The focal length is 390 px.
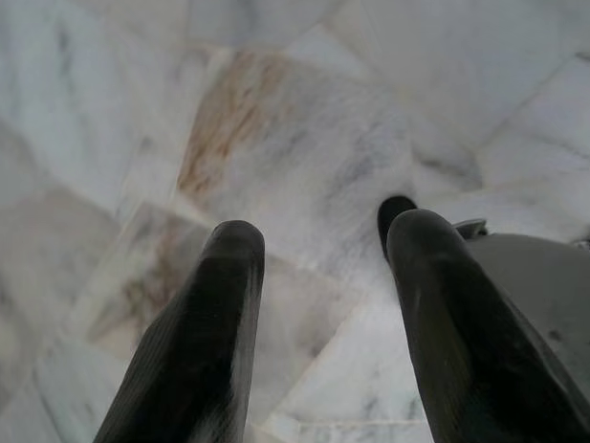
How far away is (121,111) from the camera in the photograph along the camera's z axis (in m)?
0.707

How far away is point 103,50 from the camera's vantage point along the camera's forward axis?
70.6 cm

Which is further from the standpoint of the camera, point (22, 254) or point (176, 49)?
point (22, 254)

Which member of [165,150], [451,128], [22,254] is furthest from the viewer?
[22,254]

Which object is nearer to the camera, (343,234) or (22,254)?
(343,234)

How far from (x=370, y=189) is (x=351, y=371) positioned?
31.7 cm

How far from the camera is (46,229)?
0.795 m

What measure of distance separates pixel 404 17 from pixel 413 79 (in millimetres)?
97

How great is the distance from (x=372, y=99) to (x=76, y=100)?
1.790 feet

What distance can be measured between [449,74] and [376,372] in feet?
1.650

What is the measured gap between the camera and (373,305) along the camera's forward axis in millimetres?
647

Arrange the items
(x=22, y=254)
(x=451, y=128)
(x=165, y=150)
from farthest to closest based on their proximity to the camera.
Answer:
1. (x=22, y=254)
2. (x=165, y=150)
3. (x=451, y=128)

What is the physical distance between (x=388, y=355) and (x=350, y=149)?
0.352m

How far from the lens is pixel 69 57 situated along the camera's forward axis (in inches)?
28.68

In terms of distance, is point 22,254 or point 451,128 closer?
point 451,128

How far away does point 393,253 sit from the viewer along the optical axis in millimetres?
108

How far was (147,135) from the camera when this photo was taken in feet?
2.299

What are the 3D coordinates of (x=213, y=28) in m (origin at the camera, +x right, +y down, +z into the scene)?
(-0.138, -0.328, 0.656)

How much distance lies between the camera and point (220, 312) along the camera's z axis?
0.064 metres

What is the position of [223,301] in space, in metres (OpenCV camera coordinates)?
(-0.012, 0.014, 0.066)

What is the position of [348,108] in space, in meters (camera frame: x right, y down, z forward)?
(0.087, -0.182, 0.625)

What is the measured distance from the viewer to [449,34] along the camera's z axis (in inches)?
23.13

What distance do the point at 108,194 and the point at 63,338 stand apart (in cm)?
32.9
